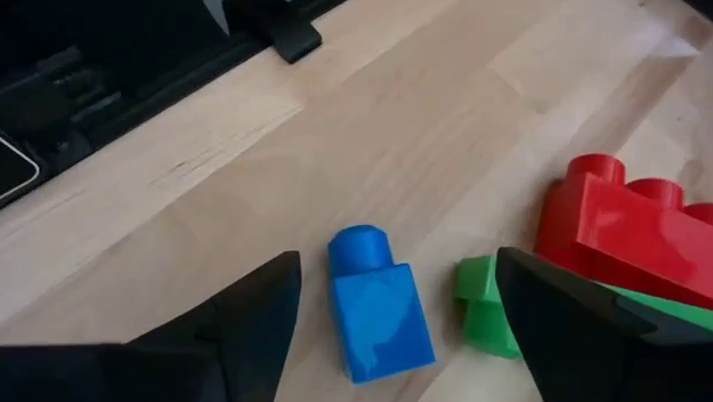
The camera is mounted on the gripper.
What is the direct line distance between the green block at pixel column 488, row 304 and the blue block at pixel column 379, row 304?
2 inches
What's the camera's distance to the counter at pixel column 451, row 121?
9 inches
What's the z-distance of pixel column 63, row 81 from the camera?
6 inches
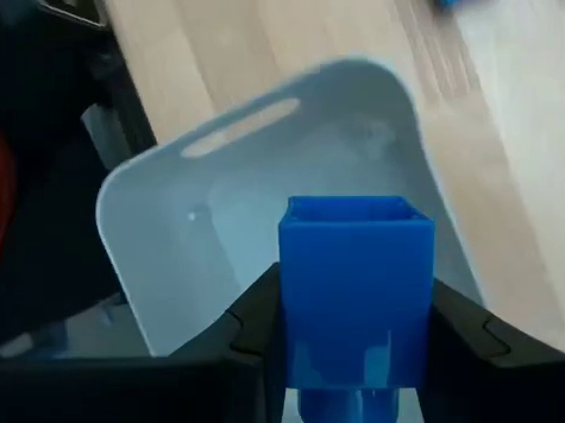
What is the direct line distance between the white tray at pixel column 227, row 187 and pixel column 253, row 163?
1 inch
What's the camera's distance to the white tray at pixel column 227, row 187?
9 inches
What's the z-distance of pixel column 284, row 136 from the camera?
9 inches
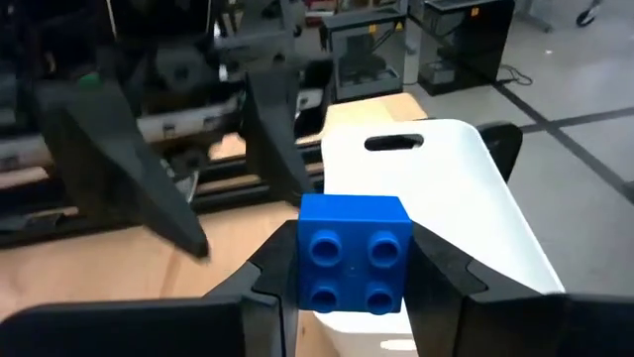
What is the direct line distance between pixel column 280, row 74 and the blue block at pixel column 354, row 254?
4 inches
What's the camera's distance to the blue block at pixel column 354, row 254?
4 inches
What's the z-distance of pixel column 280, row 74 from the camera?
7 inches
